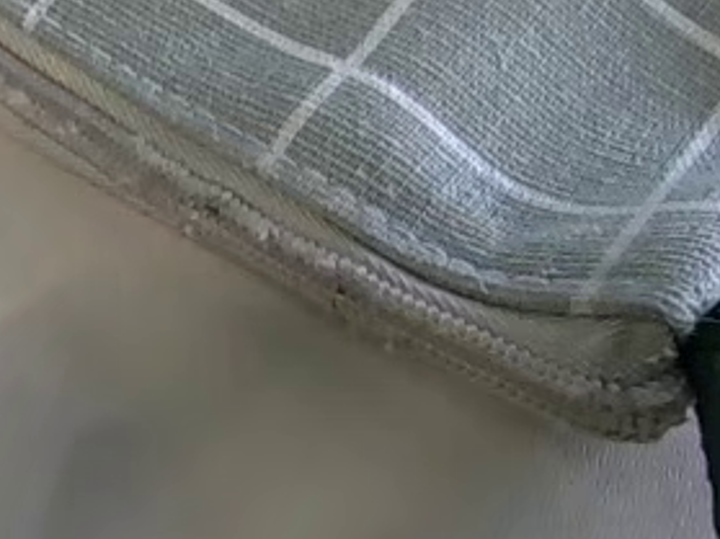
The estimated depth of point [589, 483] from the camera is 11.5 centimeters.
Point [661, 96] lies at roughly 11.2 centimeters from the camera.
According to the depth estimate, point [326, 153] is 10.8 centimeters from the camera.
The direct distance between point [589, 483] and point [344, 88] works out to 5.0 centimeters.
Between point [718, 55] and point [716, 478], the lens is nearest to point [716, 478].
